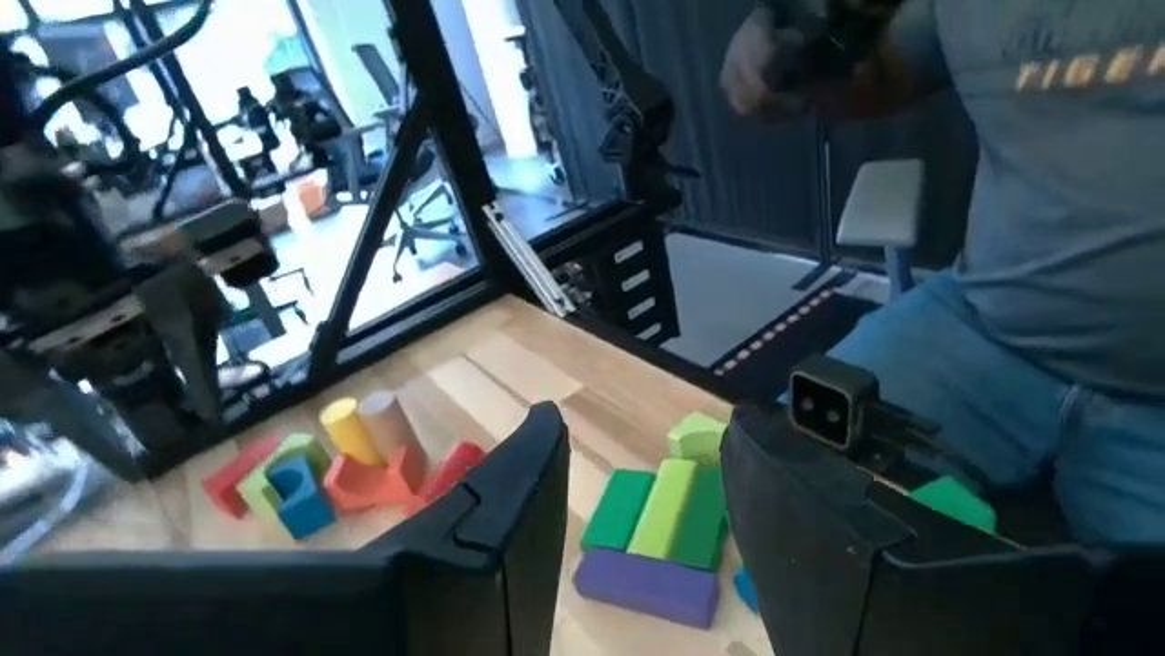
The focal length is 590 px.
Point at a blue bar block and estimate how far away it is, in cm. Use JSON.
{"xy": [304, 509], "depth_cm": 41.3}
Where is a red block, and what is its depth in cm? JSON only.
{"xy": [221, 483], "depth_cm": 45.5}
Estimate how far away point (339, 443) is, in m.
0.442
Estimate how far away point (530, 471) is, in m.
0.078
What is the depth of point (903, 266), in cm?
88.3
